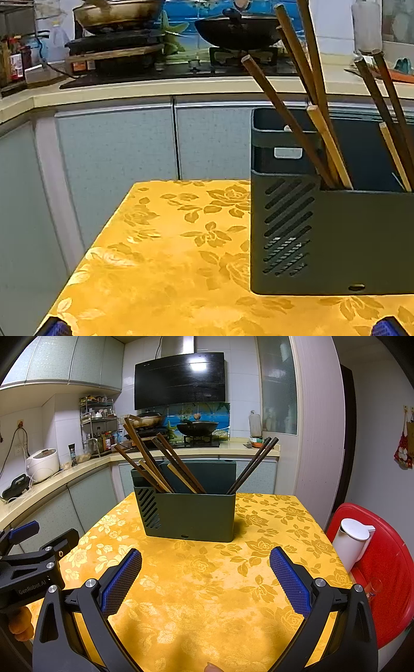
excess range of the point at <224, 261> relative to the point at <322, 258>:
3 inches
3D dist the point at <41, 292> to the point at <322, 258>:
40 inches
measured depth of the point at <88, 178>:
44 inches
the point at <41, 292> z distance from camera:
41 inches
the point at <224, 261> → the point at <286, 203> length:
5 inches
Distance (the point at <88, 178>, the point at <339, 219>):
37 inches
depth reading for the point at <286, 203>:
12 inches
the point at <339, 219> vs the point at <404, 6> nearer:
the point at <339, 219>
